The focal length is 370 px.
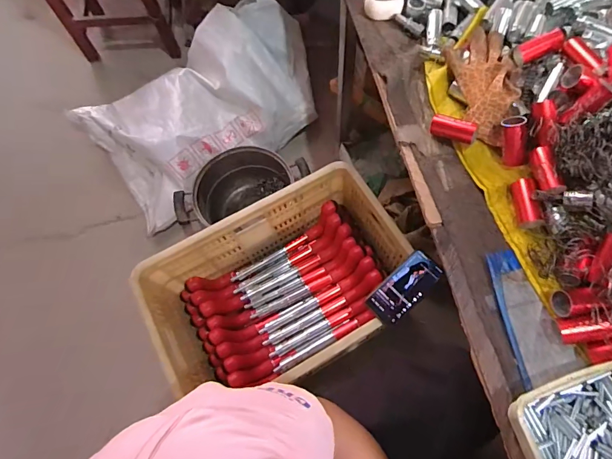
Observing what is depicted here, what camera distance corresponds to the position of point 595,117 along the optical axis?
449mm

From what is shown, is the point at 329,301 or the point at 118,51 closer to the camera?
the point at 329,301

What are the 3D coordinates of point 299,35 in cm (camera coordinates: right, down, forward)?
(-1.9, -63.7, 122.7)

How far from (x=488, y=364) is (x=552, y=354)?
0.078 metres

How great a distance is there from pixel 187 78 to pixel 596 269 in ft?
3.638

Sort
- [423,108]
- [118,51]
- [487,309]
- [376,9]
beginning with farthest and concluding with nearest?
1. [118,51]
2. [376,9]
3. [423,108]
4. [487,309]

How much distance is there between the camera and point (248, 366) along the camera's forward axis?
87.4cm

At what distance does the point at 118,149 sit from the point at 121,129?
0.089 m

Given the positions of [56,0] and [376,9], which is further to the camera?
[56,0]

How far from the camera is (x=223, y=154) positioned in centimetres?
102.7

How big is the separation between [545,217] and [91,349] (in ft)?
4.709

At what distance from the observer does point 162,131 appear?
1095 mm

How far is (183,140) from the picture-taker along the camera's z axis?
1086 mm

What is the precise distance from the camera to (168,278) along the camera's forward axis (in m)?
0.876

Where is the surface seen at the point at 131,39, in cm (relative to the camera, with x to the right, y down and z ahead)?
(-71.5, -78.2, 159.3)

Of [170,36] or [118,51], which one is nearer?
[170,36]

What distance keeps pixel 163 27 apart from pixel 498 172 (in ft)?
4.279

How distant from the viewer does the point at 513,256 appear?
45.5cm

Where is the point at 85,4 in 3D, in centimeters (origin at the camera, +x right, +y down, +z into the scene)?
(-81.6, -83.6, 145.0)

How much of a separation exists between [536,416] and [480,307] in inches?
4.85

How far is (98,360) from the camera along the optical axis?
1344 millimetres

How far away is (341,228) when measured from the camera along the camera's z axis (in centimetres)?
93.0

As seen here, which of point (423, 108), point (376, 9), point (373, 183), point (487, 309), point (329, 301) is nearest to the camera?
point (487, 309)
